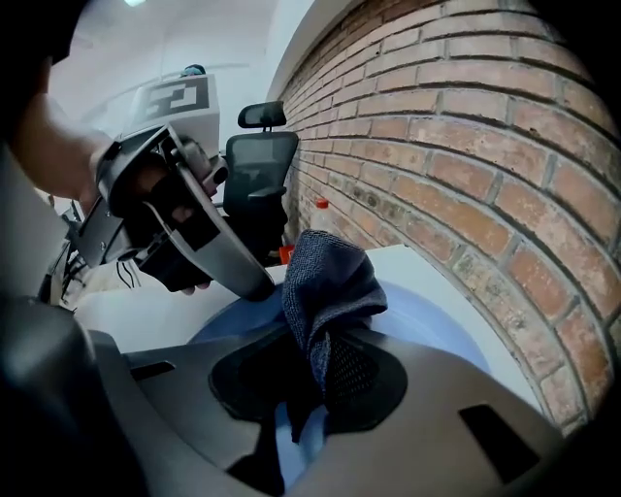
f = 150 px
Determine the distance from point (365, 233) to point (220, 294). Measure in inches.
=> 14.1 inches
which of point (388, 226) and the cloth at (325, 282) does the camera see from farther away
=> point (388, 226)
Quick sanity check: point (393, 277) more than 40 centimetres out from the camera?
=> no
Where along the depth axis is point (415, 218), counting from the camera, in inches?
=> 9.5 inches
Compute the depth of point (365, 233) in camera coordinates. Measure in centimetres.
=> 38.5 centimetres
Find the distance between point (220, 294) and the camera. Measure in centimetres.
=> 15.1 centimetres
